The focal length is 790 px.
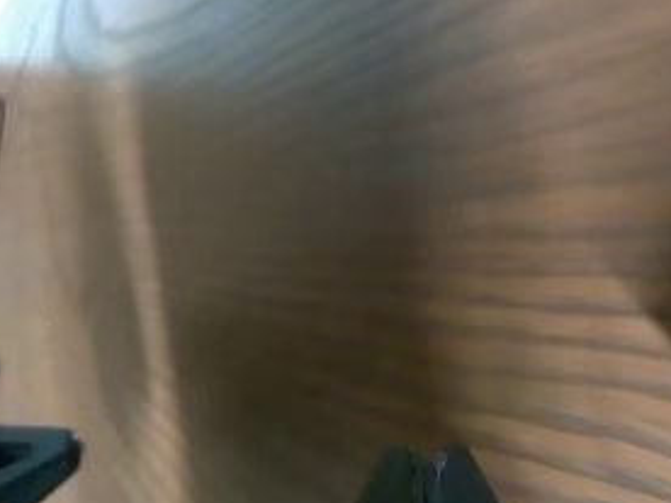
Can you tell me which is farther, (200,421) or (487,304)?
(200,421)

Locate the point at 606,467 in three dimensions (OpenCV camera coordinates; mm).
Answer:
(41, 32, 116)

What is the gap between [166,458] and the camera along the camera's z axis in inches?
13.09

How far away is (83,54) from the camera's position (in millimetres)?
409

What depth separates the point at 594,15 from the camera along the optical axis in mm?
108

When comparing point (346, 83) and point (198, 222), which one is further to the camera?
point (198, 222)

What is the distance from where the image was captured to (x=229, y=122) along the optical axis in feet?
0.779

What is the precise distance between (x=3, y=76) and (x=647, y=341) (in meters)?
0.701

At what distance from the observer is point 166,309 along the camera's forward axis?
31.5cm

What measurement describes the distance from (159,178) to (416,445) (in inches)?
7.09

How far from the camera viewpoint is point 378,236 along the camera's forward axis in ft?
0.551

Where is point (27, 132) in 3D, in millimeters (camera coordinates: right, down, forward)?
(-222, -88, 599)

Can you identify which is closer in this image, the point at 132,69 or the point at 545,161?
the point at 545,161

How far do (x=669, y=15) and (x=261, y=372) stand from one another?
164 mm

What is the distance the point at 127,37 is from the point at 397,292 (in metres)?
0.220

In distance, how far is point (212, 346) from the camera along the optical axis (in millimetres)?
268

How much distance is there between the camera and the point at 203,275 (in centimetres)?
27.2

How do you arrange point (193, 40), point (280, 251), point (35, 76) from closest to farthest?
1. point (280, 251)
2. point (193, 40)
3. point (35, 76)

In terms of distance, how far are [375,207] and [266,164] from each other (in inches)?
2.28

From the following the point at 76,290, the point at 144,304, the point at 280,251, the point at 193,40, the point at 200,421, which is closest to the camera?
the point at 280,251

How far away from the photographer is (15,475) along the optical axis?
33.3cm

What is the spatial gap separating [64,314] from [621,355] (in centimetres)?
45.9

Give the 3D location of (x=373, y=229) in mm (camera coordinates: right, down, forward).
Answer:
(8, -5, 169)
